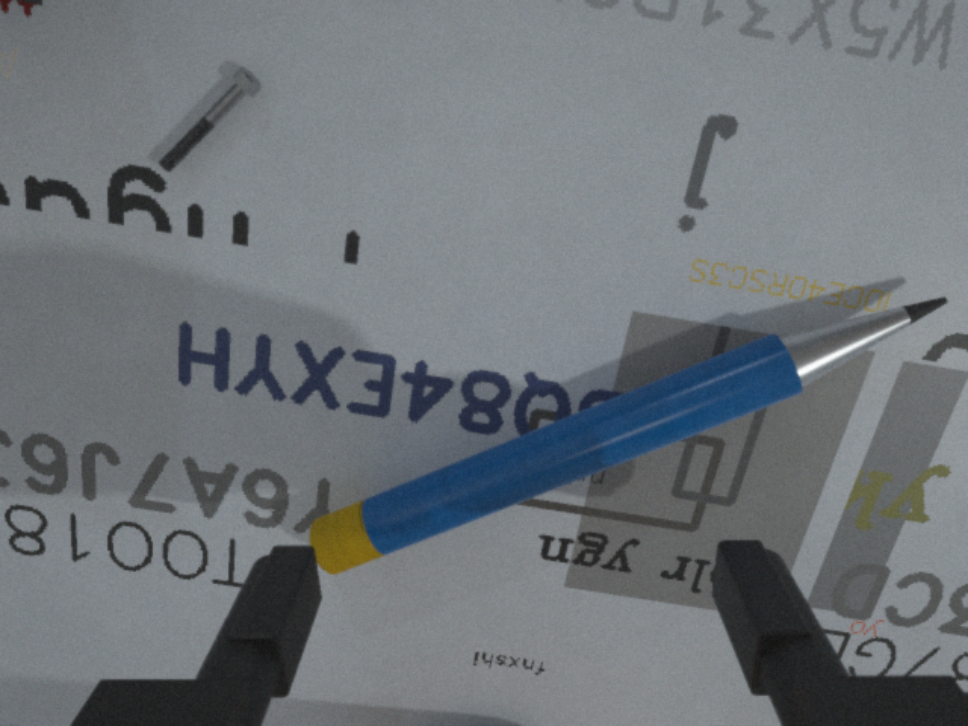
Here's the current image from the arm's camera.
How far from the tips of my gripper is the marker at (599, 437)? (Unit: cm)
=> Approx. 3.3 centimetres.
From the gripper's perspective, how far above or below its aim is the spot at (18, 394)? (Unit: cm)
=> Up: 2.5 centimetres.
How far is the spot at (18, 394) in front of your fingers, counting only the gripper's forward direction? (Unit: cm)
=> Approx. 2.9 centimetres.
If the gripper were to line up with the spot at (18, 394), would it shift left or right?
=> Left.
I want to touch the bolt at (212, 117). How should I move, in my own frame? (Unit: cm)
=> Left: 6.1 centimetres, up: 8.8 centimetres, forward: 2.8 centimetres.
